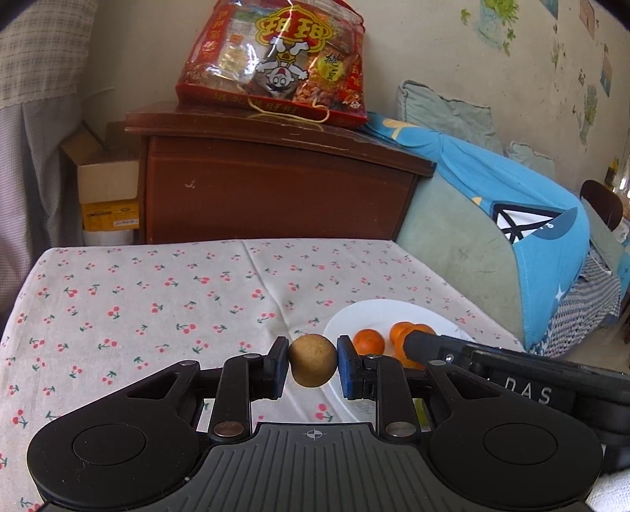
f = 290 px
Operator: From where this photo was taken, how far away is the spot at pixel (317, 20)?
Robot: 41.5 centimetres
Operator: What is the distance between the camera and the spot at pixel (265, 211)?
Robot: 41.5 centimetres
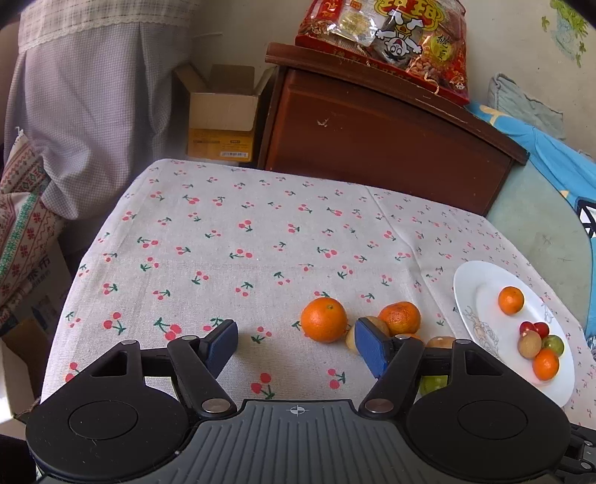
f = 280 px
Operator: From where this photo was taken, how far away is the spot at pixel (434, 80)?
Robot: 43.1 centimetres
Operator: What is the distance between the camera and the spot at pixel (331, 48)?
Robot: 43.5 centimetres
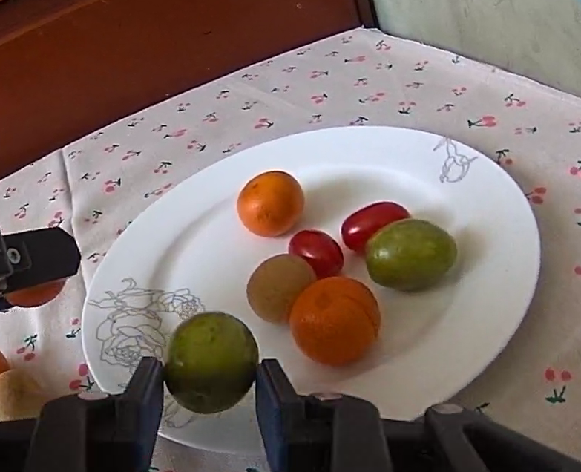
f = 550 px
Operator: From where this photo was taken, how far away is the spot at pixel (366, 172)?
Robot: 28.6 centimetres
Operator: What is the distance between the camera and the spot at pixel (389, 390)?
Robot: 17.3 centimetres
